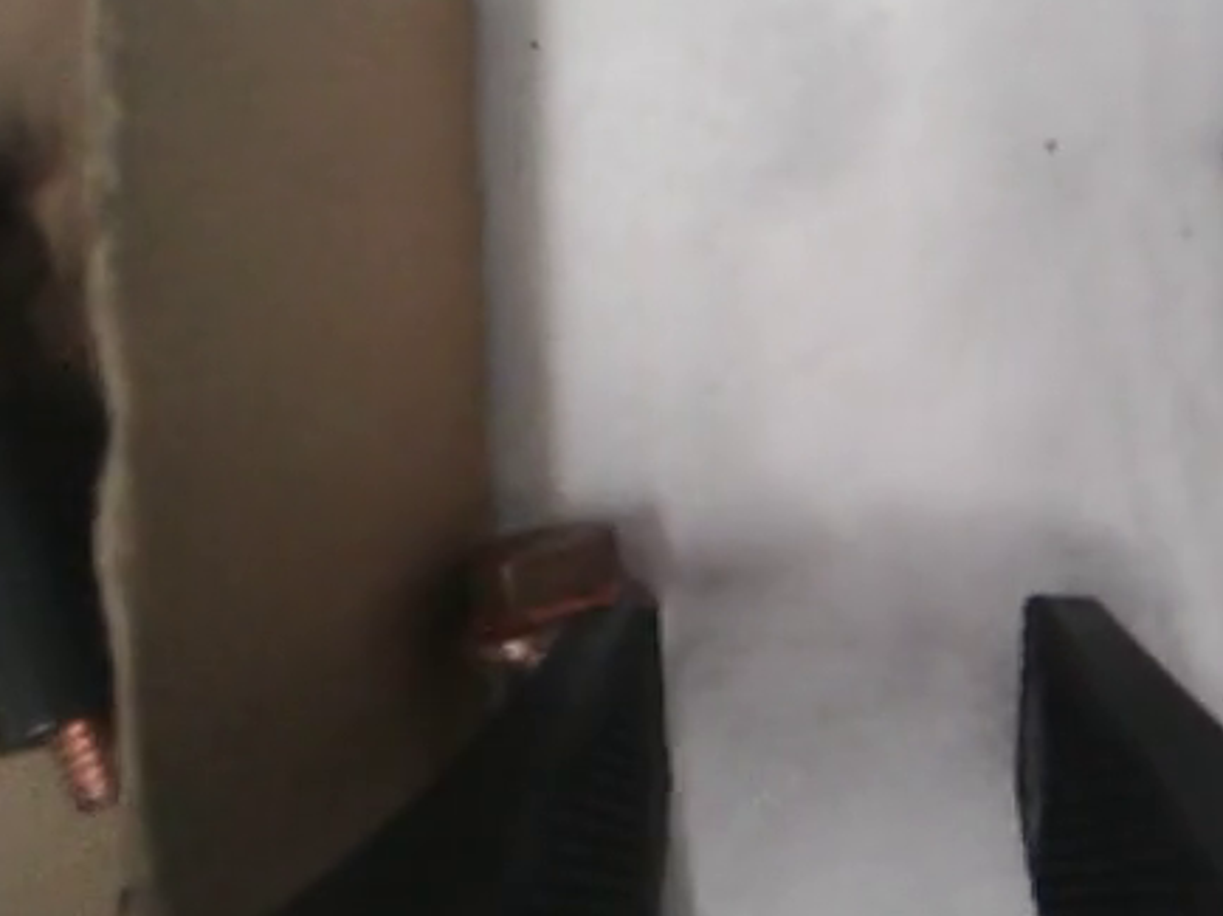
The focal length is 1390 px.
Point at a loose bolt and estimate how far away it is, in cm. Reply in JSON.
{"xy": [542, 587], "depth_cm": 13.0}
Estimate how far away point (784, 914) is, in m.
0.137
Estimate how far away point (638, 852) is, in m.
0.106
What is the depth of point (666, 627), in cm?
14.1
